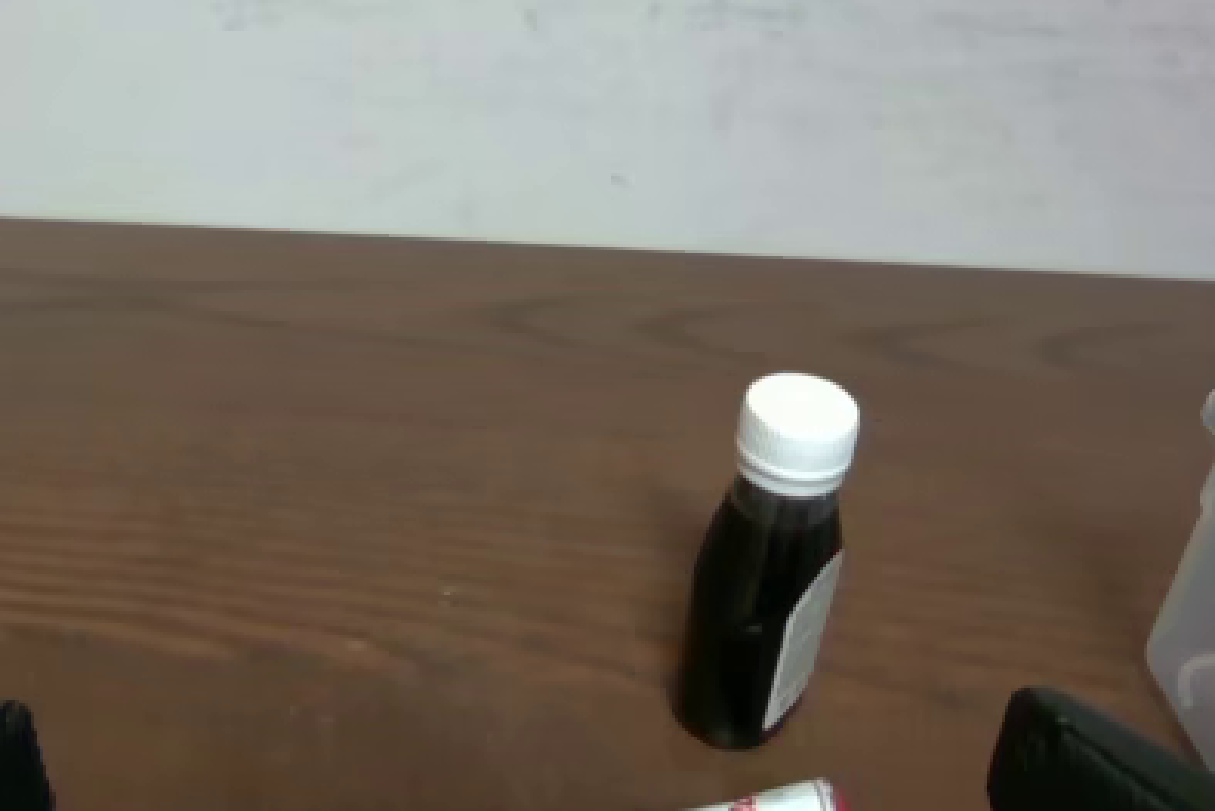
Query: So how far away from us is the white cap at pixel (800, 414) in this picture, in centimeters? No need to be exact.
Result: approx. 26 centimeters
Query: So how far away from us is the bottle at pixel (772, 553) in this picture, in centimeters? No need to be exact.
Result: approx. 27 centimeters
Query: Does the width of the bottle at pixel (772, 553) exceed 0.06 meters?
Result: no
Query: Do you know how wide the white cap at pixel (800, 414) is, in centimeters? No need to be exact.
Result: approx. 3 centimeters
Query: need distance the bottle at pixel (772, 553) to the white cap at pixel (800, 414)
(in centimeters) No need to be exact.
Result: approx. 4 centimeters
